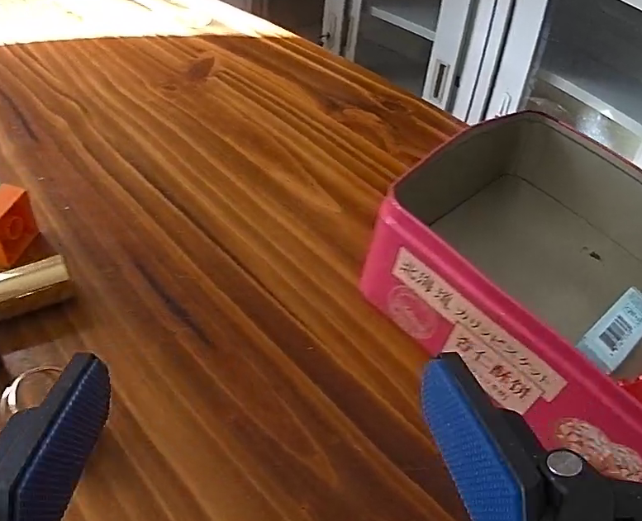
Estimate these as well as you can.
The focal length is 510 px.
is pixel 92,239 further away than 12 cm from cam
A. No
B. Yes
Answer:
B
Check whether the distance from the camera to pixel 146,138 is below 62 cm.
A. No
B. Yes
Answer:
B
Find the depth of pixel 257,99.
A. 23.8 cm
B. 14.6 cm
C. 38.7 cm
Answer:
C
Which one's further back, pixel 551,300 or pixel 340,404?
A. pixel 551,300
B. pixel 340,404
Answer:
A
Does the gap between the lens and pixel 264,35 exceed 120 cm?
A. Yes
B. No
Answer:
B
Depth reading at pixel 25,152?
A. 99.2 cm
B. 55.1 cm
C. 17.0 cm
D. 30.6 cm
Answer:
D
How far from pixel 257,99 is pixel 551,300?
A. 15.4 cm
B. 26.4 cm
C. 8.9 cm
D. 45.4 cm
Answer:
B
